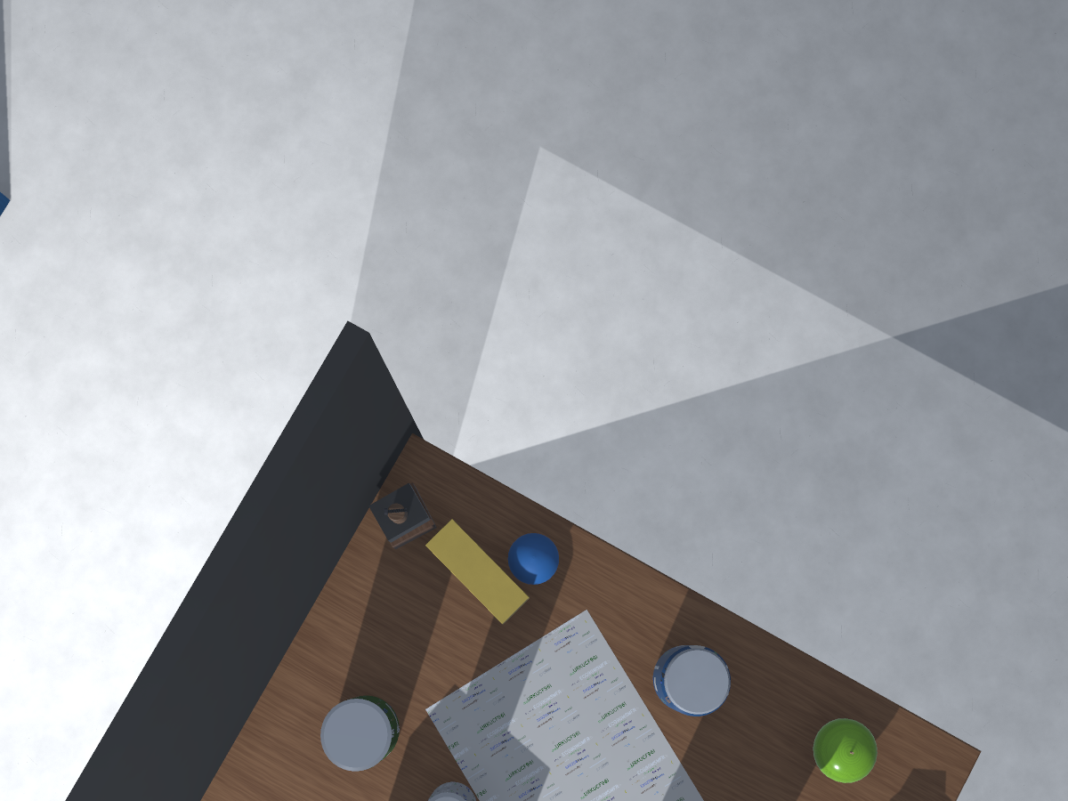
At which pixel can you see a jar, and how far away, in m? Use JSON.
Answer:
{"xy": [691, 680], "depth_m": 1.652}

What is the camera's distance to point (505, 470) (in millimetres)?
2473

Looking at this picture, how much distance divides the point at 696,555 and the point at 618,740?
71.4 centimetres

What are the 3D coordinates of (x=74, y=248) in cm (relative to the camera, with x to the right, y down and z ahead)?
(-72.2, -23.8, 252.3)

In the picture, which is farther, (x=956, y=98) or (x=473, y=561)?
(x=956, y=98)

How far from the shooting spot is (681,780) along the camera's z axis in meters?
1.77

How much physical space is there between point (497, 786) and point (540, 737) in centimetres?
7.1

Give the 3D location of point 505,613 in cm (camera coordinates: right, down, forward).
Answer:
(-3.0, 23.0, 173.2)

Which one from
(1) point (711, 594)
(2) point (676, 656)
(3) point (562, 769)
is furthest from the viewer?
(1) point (711, 594)

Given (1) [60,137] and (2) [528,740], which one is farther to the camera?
(1) [60,137]

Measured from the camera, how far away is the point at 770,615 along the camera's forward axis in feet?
8.01

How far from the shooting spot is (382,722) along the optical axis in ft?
5.47

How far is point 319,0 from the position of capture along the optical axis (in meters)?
2.59

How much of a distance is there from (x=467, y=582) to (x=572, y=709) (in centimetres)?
18.9

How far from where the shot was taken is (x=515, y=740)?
1.77 metres

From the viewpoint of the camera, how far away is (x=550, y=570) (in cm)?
175.6

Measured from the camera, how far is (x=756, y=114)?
256.0 centimetres

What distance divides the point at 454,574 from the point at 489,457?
74.5 centimetres

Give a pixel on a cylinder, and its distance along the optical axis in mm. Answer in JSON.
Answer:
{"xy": [397, 516], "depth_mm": 1681}
